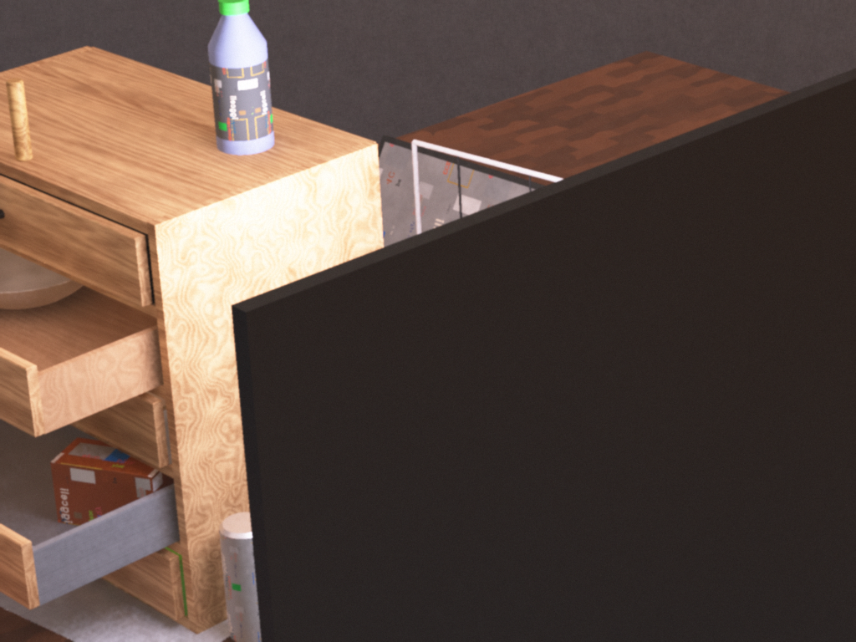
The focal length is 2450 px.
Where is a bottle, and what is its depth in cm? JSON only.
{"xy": [240, 83], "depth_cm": 251.3}
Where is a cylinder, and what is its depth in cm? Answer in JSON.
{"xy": [19, 119], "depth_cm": 253.8}
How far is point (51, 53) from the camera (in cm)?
531.8
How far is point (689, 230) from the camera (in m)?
2.280
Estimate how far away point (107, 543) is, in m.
2.479
